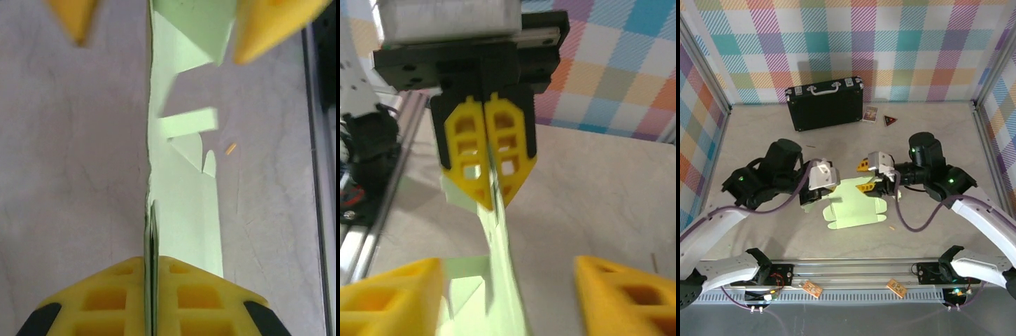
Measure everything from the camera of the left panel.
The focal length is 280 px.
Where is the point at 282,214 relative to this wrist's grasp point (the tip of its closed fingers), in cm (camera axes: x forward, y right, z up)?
(26.2, 14.9, -2.3)

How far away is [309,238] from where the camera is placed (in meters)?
0.339

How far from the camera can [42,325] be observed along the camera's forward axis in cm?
5.3

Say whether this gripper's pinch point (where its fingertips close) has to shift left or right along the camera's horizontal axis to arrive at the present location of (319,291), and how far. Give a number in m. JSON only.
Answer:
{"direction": "right", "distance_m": 0.174}

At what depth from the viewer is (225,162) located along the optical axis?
0.394 m

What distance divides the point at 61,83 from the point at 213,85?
0.925 ft

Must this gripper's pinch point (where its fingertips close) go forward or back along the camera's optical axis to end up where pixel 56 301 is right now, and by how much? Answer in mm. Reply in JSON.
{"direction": "back", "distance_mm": 31}

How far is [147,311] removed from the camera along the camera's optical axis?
0.205 feet

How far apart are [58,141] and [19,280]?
223 mm

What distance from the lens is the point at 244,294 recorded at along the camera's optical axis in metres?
0.067

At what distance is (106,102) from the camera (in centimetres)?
47.2

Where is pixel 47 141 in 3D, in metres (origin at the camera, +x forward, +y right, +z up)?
(0.459, -0.207, 0.045)

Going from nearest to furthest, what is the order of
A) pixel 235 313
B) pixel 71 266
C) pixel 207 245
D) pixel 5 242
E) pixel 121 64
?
pixel 235 313 < pixel 207 245 < pixel 71 266 < pixel 5 242 < pixel 121 64

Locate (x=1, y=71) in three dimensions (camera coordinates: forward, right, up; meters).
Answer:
(0.554, -0.351, 0.205)

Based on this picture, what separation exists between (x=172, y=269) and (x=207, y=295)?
14mm

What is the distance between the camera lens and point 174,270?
81 millimetres

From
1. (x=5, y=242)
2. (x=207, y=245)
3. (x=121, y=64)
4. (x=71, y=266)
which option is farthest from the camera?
(x=121, y=64)

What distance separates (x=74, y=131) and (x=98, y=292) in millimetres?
425

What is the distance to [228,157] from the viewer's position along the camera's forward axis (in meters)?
0.396

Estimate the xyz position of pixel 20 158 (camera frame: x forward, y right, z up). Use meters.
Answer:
(0.454, -0.253, 0.016)

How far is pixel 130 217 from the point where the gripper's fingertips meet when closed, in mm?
296

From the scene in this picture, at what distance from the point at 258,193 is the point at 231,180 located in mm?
38

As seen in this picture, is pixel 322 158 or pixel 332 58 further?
pixel 332 58

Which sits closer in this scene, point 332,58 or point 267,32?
point 267,32

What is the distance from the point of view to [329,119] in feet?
1.299

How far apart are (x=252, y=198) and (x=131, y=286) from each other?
0.321 m

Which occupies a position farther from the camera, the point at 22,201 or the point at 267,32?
the point at 22,201
